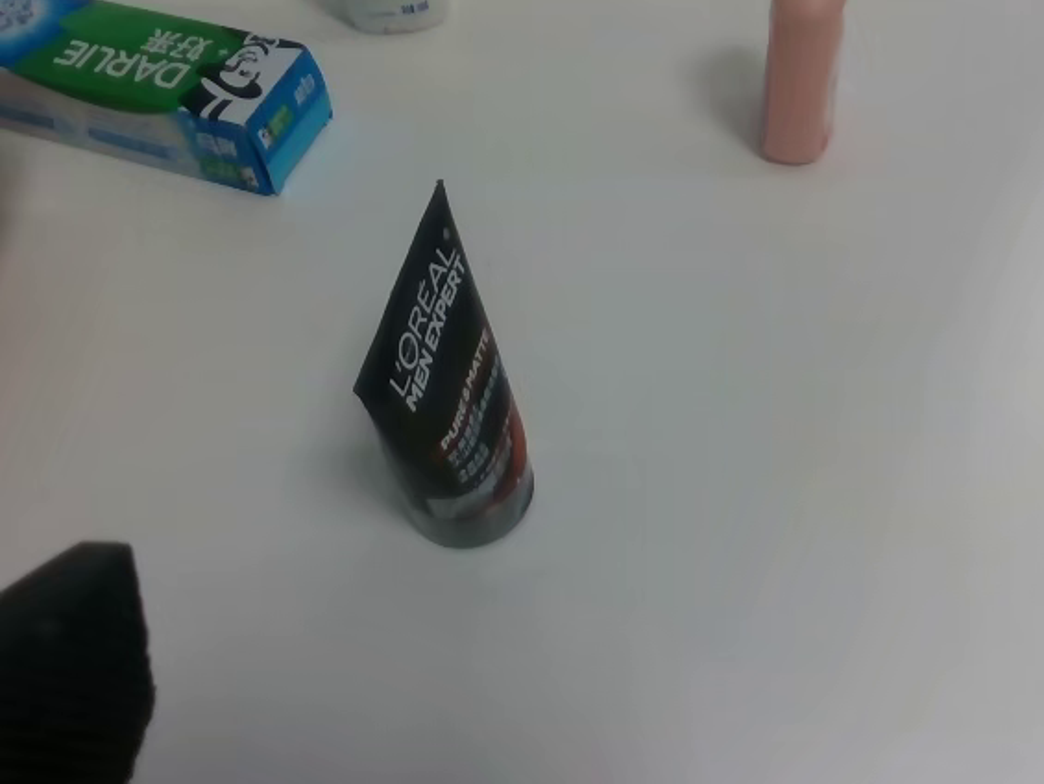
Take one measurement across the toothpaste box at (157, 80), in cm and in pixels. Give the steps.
Physical size ≈ 6.9 cm
Opposite edges: (140, 161), (172, 16)
Apparent size = √((172 − 140)² + (161 − 16)²) = 148 px
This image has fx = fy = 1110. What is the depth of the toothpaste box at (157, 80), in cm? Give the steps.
Depth = focal length × physical size / apparent size = 1110 × 6.9 / 148 = 51.8 cm
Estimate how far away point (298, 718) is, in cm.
35.9
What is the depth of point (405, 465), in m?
0.337
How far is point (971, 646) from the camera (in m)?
0.358
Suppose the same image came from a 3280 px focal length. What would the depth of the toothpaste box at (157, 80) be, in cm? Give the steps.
Depth = focal length × physical size / apparent size = 3280 × 6.9 / 148 = 152.9 cm
